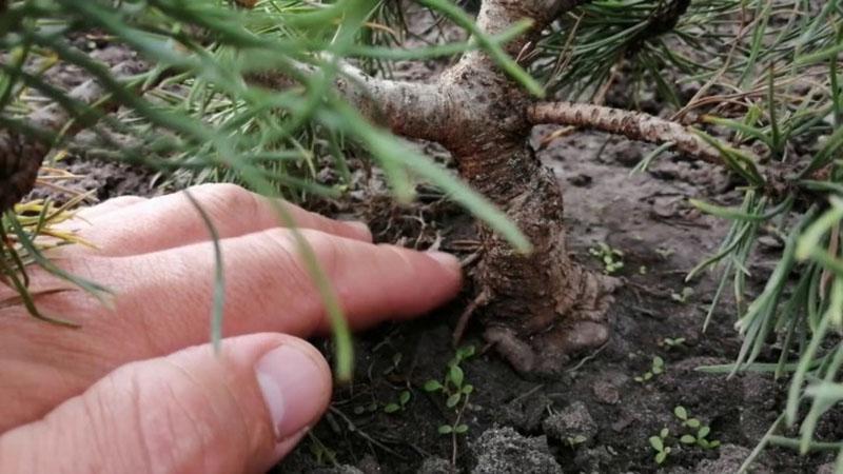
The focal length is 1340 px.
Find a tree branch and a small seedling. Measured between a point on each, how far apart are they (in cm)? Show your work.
Tree branch: at (376, 99), depth ≈ 30.1 cm
Small seedling: at (454, 390), depth ≈ 33.1 cm
Gap in the image plane ≈ 7.1 cm
Depth gap = 33.1 - 30.1 = 3.0 cm
Straight-line distance = sqrt(gap in the image plane^2 + depth gap^2) = sqrt(7.1^2 + 3.0^2) = 7.7 cm
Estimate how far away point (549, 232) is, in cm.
33.2
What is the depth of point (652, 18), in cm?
33.4
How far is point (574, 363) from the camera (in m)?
0.339
